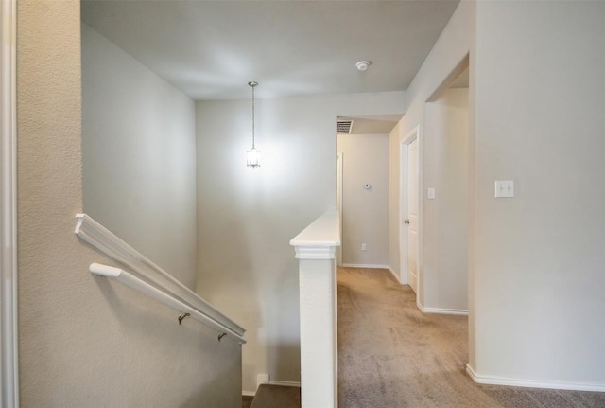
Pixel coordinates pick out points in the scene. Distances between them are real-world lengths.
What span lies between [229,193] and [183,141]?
0.87 meters

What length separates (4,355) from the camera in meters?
0.65

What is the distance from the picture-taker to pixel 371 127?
437 cm

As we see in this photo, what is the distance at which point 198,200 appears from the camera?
3906 mm

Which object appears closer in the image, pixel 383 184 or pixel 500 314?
pixel 500 314

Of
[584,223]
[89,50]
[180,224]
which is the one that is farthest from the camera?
[180,224]

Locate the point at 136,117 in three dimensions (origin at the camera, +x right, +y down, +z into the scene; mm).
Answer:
(-1599, -829, 2697)

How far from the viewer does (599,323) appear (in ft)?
5.42

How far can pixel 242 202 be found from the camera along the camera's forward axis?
12.6 ft

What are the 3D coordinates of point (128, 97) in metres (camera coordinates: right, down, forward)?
(-1.61, -0.99, 2.59)

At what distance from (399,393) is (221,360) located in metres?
1.21

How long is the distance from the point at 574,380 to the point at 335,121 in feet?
10.4

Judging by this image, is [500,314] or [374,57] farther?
[374,57]

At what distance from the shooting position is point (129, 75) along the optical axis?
2619 mm

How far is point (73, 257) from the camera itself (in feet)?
2.78

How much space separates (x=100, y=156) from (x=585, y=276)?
11.5 feet

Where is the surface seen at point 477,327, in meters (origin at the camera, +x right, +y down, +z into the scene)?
(1.08, 0.76, 1.73)

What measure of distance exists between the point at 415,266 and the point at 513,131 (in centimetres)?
211

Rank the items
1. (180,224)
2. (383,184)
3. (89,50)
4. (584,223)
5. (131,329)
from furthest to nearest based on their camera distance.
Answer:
(383,184) → (180,224) → (89,50) → (584,223) → (131,329)

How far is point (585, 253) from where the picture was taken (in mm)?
1660

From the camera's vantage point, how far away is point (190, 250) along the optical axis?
376cm

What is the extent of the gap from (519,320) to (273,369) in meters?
3.01

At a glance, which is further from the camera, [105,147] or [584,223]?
[105,147]
